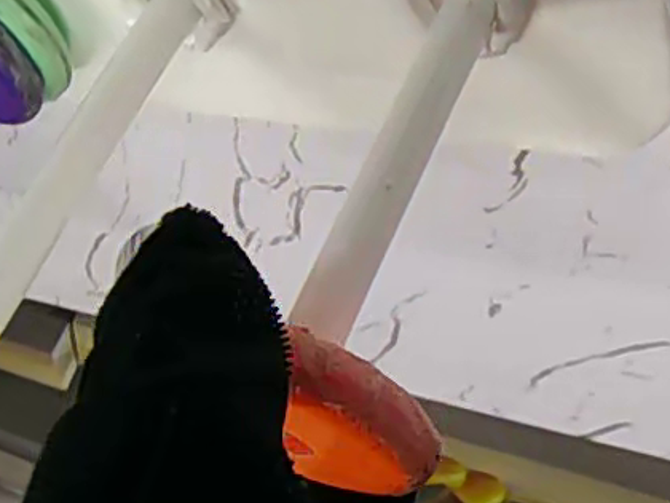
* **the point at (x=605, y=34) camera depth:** 15.7 cm
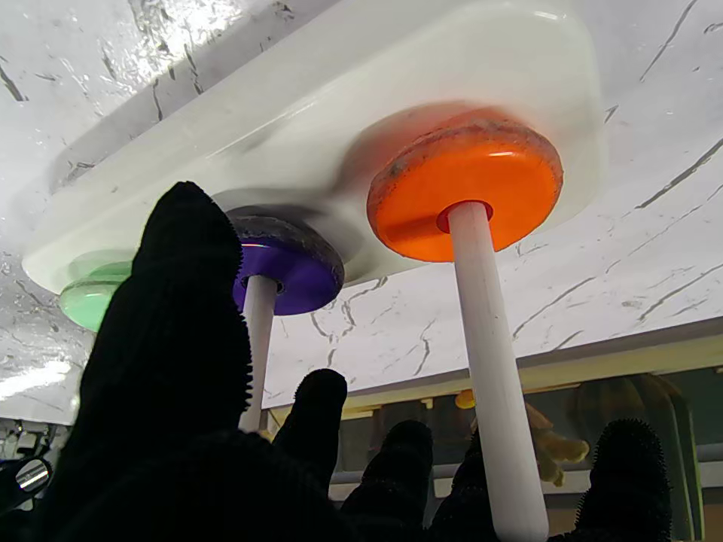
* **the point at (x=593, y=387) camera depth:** 52.9 cm
